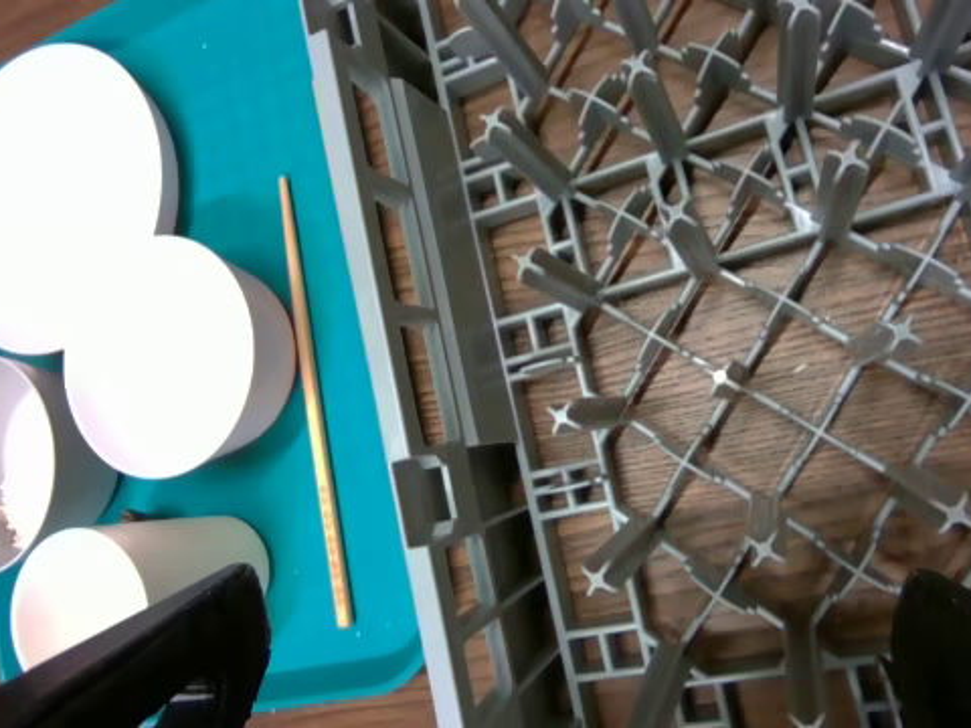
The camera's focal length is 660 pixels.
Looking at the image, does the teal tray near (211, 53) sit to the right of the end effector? nope
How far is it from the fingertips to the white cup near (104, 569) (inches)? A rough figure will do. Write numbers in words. eleven inches
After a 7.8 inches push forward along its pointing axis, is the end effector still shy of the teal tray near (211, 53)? yep
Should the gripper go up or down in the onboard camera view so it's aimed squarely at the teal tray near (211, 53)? up
